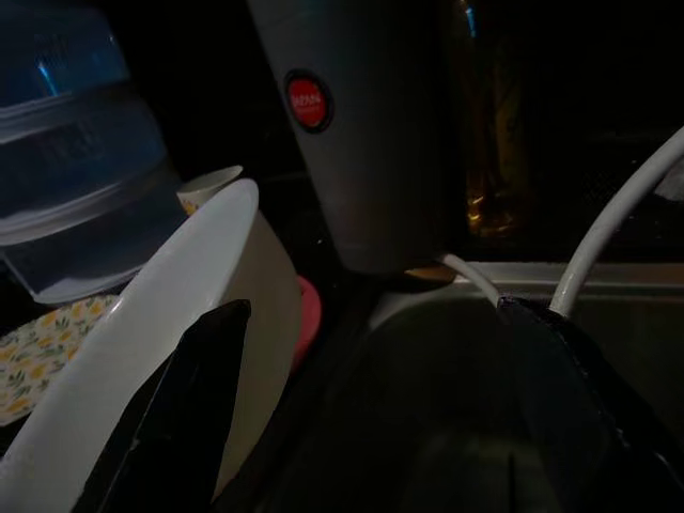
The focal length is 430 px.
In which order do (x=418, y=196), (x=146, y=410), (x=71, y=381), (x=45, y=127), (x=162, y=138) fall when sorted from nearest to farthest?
(x=146, y=410)
(x=71, y=381)
(x=418, y=196)
(x=45, y=127)
(x=162, y=138)

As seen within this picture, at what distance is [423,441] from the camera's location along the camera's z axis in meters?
0.404

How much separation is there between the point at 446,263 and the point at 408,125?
0.433 ft

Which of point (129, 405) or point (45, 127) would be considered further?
point (45, 127)

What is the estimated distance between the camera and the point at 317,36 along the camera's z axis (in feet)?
0.950

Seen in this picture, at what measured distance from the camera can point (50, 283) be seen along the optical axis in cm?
48.8

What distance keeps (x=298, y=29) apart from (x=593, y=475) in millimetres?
293

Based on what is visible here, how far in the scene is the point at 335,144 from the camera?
0.323 meters

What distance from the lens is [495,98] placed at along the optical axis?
33.7 cm

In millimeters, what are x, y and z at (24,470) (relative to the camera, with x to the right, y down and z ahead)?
(-128, 93, 173)

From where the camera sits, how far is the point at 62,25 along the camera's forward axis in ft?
1.553

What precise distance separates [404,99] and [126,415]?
298 mm

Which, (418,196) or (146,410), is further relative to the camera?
(418,196)

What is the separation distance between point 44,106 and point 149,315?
334mm

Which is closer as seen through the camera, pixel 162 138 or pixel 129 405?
pixel 129 405

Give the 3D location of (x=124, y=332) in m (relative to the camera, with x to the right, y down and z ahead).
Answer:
(-0.116, 0.048, 0.229)

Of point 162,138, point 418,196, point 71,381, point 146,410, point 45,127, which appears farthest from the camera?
point 162,138

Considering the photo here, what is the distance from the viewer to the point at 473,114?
1.099ft

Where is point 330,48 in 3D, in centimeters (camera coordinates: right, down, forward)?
(-0.7, -13.2, 29.3)

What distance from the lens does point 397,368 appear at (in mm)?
376

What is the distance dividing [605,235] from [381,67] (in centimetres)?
18.2

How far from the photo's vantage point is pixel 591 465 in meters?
0.068

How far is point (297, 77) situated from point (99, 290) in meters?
0.359
